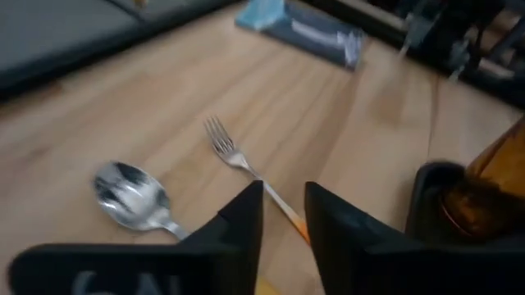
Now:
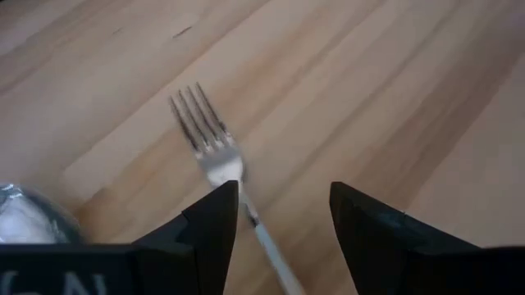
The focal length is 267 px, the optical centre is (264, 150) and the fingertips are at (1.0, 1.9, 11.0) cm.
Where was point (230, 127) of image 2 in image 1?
[233, 139]
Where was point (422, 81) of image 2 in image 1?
[314, 123]
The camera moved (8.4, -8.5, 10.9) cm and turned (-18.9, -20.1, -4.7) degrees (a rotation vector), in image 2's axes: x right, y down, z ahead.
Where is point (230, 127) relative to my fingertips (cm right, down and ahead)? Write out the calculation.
In image 1: (233, 139)
Lens distortion: small
Without the rotation = (233, 139) rotated by (18.9, 20.1, 4.7) degrees = (335, 45)
Shift in x = 335 - 230 = 105 px
Pixels from centre = 335 - 264 = 71 px
Depth = (focal length · move right - pixels from centre · move ahead) / shift = (267 · 8.4 - 71 · 10.9) / 105 = (2242.8 - 773.9) / 105 = 1468.9 / 105 = 14.0 cm
Right of the camera = (x - centre x) · depth / focal length = (230 - 264) · 14.0 / 267 = -1.8 cm
Down from the camera = (y - centre y) · depth / focal length = (127 - 150) · 14.0 / 267 = -1.2 cm
From the fingertips = (right, down, depth) - fingertips = (-1.8, -1.2, 14.0) - (1.0, 1.9, 11.0) = (-2.8, -3.1, 3.0) cm
Would the fingertips close on that exact spot? no
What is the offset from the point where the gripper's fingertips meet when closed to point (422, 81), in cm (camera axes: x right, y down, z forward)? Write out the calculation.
In image 1: (314, 123)
Lens distortion: small
Without the rotation = (314, 123) rotated by (18.9, 20.1, 4.7) degrees = (442, 24)
Shift in y = 24 - 81 = -57 px
Pixels from centre = 24 - 150 = -126 px
Depth = (focal length · move down - pixels from centre · move ahead) / shift = (267 · (-8.5) - (-126) · 10.9) / (-57) = (-2269.5 - (-1373.4)) / (-57) = -896.1 / (-57) = 15.7 cm
Right of the camera ≈ 9.4 cm
Down from the camera ≈ -4.1 cm
From the fingertips = (right, down, depth) - fingertips = (9.4, -4.1, 15.7) - (1.0, 1.9, 11.0) = (8.4, -6.0, 4.7) cm
Would the fingertips close on that exact spot? no
